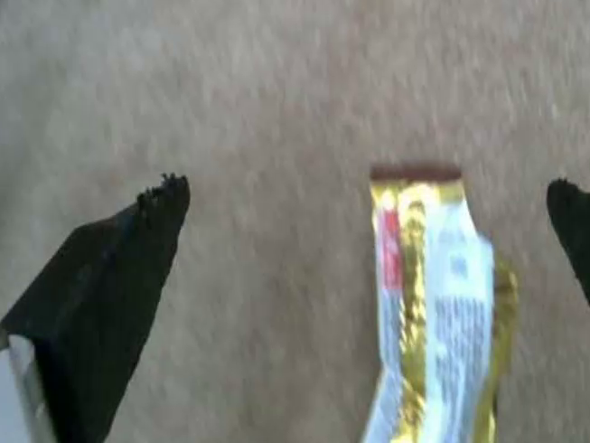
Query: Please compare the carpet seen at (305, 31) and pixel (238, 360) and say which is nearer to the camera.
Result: Pixel (238, 360)
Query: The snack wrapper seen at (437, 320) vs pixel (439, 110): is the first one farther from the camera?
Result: No
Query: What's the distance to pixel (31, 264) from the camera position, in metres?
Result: 0.37 metres
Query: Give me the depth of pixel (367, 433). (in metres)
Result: 0.24 metres
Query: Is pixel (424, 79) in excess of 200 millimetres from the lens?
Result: Yes
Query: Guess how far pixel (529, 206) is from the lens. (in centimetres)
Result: 25 centimetres
